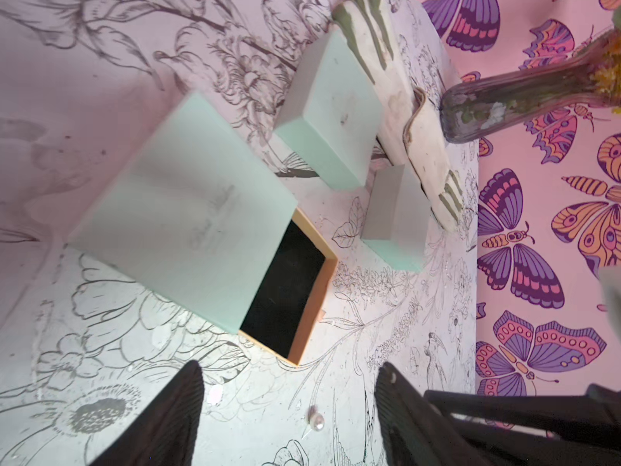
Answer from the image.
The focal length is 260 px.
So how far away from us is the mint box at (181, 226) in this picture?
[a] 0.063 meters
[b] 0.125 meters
b
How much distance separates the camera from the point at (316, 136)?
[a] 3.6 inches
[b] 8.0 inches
b
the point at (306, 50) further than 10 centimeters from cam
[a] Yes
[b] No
a
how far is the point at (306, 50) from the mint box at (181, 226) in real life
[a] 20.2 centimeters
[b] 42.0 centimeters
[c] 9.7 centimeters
a
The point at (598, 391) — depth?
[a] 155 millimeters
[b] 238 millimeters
a
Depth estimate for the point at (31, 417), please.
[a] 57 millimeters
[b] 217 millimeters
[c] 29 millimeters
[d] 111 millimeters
d
